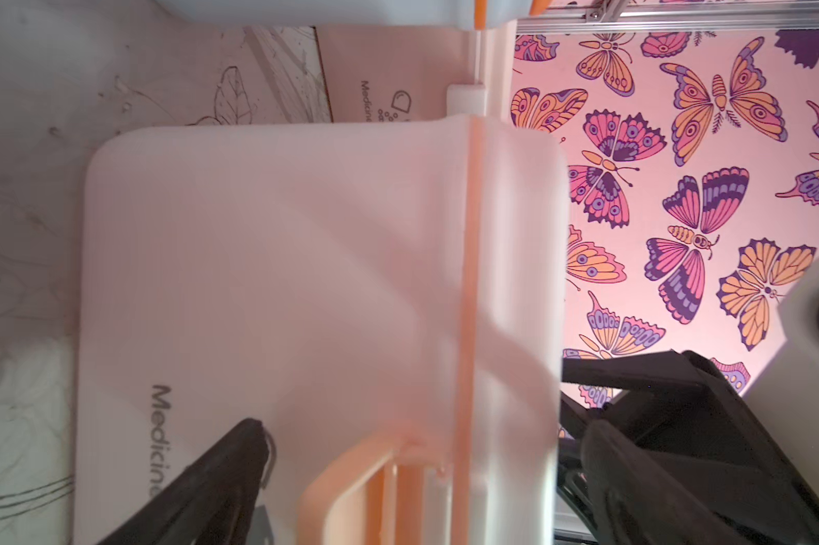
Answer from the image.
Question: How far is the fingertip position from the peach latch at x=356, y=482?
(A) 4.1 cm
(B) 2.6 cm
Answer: (B) 2.6 cm

